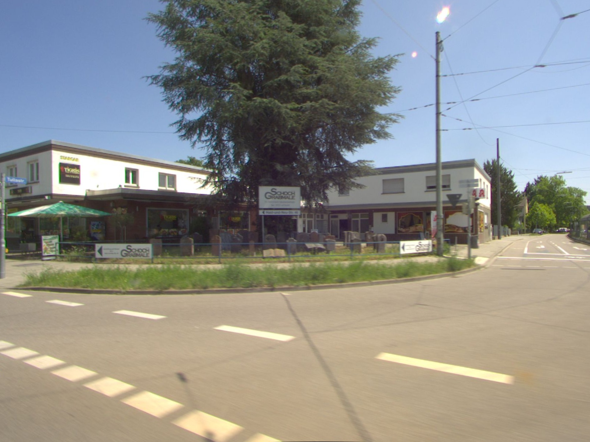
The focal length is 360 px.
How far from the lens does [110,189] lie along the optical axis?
950 inches

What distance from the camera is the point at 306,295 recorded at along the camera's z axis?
9392mm

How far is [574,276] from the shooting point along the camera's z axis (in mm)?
11861

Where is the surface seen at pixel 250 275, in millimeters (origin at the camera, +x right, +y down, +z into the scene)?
(-1307, 1553, 10811)

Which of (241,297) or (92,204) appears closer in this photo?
(241,297)

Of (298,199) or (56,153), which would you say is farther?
(56,153)

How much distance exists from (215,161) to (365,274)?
1760 cm

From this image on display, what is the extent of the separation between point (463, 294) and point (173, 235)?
74.0 ft

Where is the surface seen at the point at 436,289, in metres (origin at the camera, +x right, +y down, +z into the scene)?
(4.00, 1.87, 9.99)

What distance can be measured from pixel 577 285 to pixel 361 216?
27.8m

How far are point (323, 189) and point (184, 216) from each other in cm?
1410

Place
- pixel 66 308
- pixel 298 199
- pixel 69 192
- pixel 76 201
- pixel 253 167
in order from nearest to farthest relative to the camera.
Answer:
pixel 66 308
pixel 298 199
pixel 253 167
pixel 69 192
pixel 76 201

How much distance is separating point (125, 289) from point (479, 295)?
9.30m

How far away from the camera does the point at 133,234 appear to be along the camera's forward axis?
83.4 ft

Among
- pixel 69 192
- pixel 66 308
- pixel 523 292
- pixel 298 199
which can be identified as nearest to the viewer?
pixel 66 308

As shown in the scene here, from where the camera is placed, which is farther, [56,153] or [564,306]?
[56,153]

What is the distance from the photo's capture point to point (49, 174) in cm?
2454

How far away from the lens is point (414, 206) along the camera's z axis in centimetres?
3346

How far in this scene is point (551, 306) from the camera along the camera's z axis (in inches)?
281

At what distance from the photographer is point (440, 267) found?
13041mm

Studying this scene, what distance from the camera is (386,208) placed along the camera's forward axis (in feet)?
118

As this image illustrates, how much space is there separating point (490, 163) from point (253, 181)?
66898 mm

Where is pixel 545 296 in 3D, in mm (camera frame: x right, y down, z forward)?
(6000, 1736, 8284)
